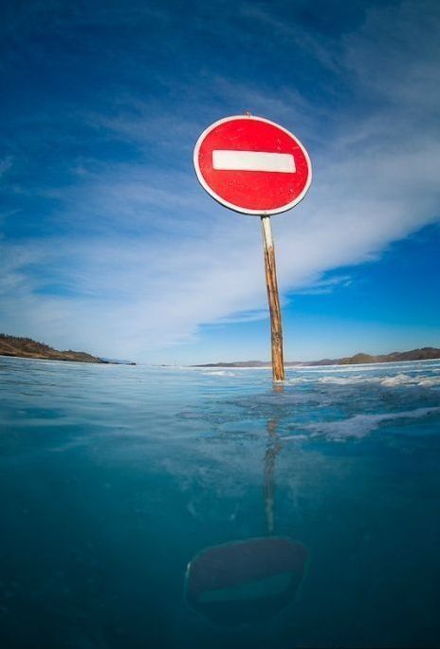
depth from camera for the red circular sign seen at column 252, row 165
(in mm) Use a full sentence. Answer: The red circular sign seen at column 252, row 165 lies at roughly 2131 mm from the camera.
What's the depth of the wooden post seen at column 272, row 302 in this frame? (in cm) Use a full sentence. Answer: The wooden post seen at column 272, row 302 sits 216.3 cm from the camera.
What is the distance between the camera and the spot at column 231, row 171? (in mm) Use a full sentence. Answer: The depth of the spot at column 231, row 171 is 2113 mm.
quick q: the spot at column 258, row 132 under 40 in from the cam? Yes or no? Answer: no
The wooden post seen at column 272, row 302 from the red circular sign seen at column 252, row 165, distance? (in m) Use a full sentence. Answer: The wooden post seen at column 272, row 302 and the red circular sign seen at column 252, row 165 are 0.804 m apart.
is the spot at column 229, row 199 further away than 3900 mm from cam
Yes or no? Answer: no
